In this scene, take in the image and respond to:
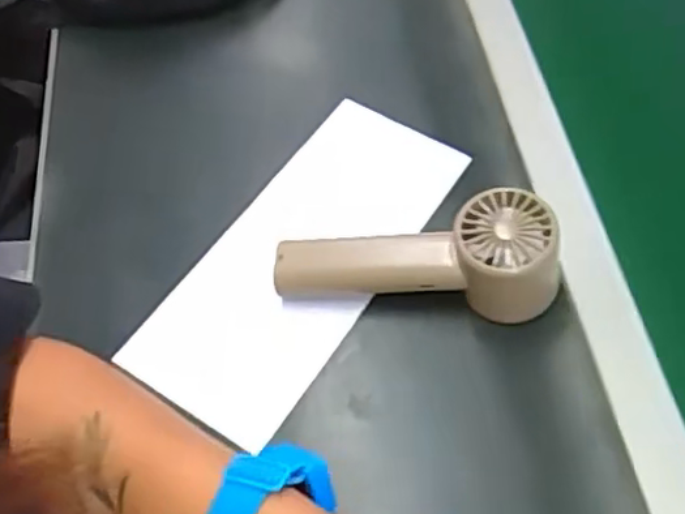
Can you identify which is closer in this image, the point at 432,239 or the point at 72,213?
the point at 432,239

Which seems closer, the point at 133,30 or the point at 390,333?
the point at 390,333

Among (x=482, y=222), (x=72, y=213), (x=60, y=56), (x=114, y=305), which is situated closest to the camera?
(x=482, y=222)

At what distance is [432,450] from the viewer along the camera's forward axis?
412mm

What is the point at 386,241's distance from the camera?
43.7 cm

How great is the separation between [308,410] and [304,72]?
0.821 ft

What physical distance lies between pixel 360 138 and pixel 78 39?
0.224 meters

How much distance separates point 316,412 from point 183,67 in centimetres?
28.9

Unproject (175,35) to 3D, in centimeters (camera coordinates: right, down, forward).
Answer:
(-12.4, -16.6, 58.1)

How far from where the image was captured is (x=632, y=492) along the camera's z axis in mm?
387

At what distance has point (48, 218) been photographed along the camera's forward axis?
52.0cm

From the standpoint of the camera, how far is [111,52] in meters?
0.578

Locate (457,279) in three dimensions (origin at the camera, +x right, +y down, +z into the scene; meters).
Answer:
(0.064, 0.012, 0.426)

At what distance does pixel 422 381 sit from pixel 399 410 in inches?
0.76

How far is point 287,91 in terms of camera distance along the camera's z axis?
551mm

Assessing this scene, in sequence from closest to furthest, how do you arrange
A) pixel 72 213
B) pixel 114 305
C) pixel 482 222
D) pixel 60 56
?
pixel 482 222 → pixel 114 305 → pixel 72 213 → pixel 60 56

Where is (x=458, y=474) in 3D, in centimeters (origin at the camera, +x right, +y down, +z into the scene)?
(6.0, 11.0, 40.7)

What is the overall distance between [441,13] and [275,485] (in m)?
0.375

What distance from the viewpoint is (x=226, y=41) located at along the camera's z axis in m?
0.578

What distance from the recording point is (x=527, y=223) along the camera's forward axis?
40.7 cm

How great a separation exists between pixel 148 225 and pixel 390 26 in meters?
0.223

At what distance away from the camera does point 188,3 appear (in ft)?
1.864

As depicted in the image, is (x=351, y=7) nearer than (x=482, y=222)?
No
